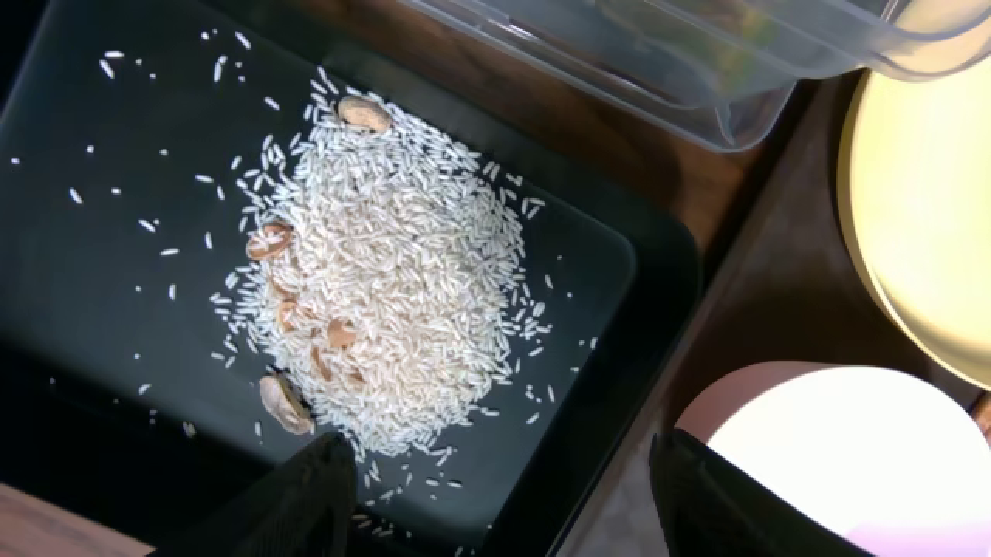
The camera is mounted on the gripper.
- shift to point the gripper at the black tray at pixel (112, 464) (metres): left 0.149 and down 0.077
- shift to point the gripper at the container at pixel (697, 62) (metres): right 0.072 and up 0.063
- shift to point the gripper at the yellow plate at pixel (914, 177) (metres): right 0.171 and up 0.020
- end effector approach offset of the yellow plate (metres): 0.132
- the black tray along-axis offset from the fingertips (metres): 0.070
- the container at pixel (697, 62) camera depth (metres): 0.179
